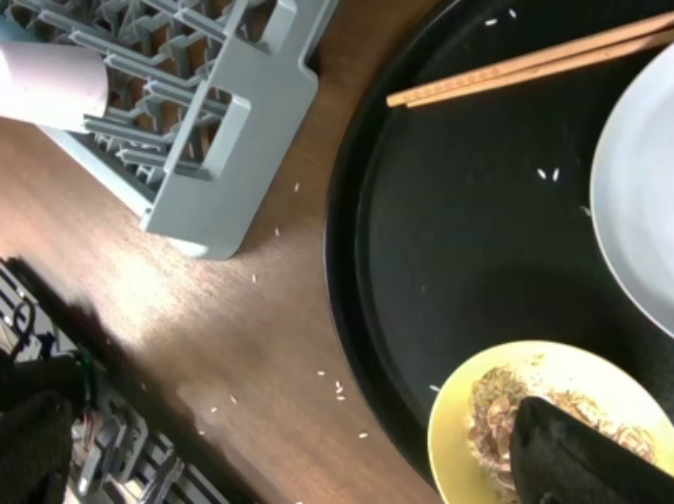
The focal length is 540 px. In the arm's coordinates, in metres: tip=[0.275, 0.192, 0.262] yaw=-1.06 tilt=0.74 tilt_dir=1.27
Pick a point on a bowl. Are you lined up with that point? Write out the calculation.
Bowl: at (568, 368)
Spot straight below the gripper: (529, 316)
Error right in the image ≈ 0.022 m
Error up in the image ≈ -0.024 m
Image right, in the arm's axes = (cos(yaw), sin(yaw)) = (cos(-1.06), sin(-1.06)) = (0.489, -0.872)
Image up, in the arm's axes = (-sin(yaw), cos(yaw)) = (0.872, 0.489)
Move = error right * image right + error up * image up = 0.022 * (0.489, -0.872) + (-0.024) * (0.872, 0.489) = (-0.010, -0.031) m
Target = tip + move = (0.275, 0.192) + (-0.010, -0.031) = (0.265, 0.161) m
Distance to move = sqrt((-0.010)^2 + (-0.031)^2) = 0.033 m
Lined up (within 0.02 m)? 0.033 >= 0.02, so no
